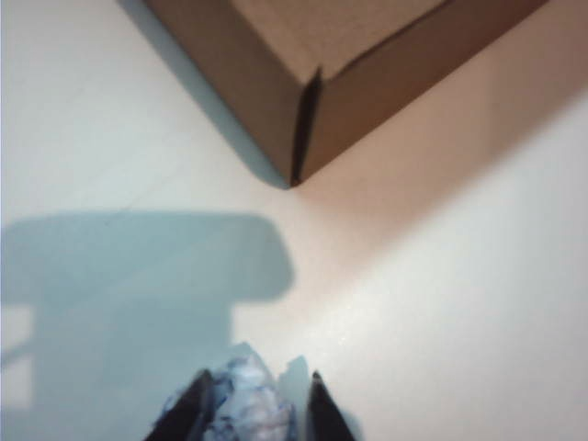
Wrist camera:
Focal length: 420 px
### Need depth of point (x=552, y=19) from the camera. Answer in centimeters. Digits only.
14.4

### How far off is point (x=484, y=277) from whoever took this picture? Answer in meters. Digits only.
0.127

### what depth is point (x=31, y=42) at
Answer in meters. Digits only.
0.129

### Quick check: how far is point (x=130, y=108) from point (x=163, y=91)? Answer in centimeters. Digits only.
1.1

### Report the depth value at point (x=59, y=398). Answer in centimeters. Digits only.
11.4

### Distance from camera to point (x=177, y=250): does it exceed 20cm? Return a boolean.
false

